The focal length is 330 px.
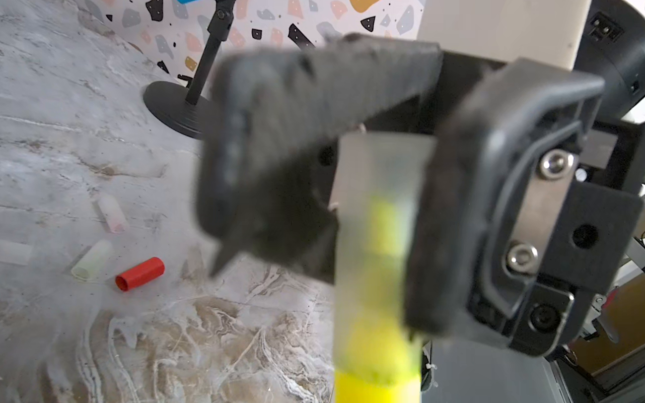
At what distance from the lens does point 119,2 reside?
2.259ft

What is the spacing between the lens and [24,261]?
0.310 m

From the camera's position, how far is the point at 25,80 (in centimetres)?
46.5

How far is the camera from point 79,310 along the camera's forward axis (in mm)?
300

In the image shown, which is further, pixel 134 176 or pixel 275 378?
pixel 134 176

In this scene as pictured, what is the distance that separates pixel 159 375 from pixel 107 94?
392 mm

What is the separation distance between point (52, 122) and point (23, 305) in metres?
0.230

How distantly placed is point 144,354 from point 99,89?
1.234 ft

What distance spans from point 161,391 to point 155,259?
0.121m

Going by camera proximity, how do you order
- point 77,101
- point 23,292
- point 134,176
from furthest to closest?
point 77,101 → point 134,176 → point 23,292

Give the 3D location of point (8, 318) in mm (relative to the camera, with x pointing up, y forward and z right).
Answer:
(-82, 273, -223)

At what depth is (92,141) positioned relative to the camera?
0.449 m

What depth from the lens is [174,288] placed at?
357 mm

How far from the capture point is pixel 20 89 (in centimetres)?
45.2

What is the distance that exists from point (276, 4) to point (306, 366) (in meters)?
0.548

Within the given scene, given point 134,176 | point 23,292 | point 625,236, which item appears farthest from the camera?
point 134,176

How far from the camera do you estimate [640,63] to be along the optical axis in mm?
133

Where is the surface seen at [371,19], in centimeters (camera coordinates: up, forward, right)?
(28.4, 59.7, 8.9)

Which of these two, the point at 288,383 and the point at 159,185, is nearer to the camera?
the point at 288,383

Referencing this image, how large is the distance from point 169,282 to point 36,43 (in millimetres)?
380

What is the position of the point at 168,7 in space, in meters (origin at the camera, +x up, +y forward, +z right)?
(0.308, 0.672, -0.256)

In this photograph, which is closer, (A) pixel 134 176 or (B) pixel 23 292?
(B) pixel 23 292

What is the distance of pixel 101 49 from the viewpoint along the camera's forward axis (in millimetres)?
601
